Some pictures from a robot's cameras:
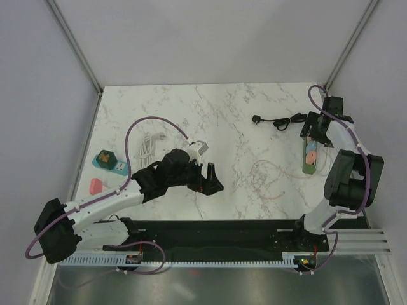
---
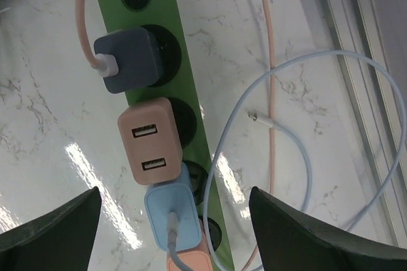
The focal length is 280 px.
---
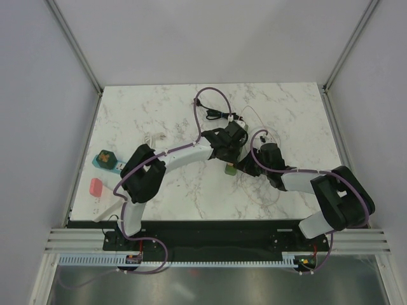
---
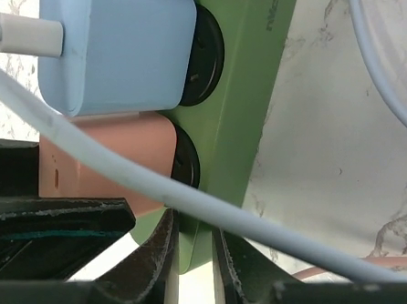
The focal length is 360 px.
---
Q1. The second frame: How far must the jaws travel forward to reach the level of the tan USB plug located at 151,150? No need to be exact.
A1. 15 millimeters

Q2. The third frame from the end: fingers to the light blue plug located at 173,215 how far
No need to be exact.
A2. 13 millimeters

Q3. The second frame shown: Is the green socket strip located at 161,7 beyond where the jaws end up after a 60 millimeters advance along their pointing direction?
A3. yes

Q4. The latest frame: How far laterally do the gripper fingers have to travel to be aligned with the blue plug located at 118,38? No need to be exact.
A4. 22 millimeters to the left

